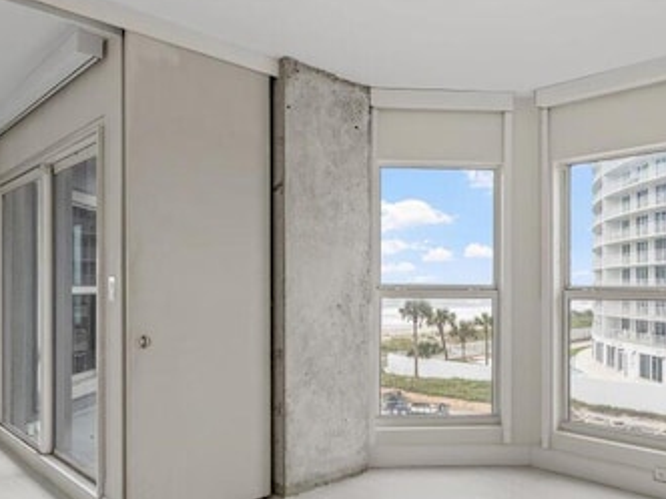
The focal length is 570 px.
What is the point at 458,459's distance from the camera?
3.91m

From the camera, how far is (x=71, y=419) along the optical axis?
4142 mm

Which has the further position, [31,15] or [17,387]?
[17,387]

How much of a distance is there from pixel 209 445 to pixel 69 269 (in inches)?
68.8

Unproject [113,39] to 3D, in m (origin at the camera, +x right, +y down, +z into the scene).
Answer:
(-1.08, -1.07, 3.33)

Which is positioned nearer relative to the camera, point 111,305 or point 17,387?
point 111,305

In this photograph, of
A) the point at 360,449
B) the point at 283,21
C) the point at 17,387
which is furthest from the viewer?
the point at 17,387

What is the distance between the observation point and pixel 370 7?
9.66 ft

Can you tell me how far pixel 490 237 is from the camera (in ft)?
13.6

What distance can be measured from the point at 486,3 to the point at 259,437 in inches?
109

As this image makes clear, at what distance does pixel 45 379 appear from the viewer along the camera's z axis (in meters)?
4.42

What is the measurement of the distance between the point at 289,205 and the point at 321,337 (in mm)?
871

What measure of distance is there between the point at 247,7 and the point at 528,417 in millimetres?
3123

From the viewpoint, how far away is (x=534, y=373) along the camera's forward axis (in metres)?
3.87

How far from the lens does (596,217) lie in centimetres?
379

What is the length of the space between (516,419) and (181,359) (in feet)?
7.59

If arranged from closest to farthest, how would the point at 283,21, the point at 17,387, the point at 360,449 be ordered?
the point at 283,21, the point at 360,449, the point at 17,387

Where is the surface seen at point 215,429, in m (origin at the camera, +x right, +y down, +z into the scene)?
(-0.64, 1.05, 3.38)

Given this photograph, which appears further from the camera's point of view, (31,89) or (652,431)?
(31,89)

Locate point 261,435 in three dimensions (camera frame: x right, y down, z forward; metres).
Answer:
(-0.41, 1.17, 3.57)

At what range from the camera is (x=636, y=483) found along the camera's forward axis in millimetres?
3203

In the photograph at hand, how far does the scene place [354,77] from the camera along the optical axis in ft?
13.0

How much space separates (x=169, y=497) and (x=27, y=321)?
263 cm
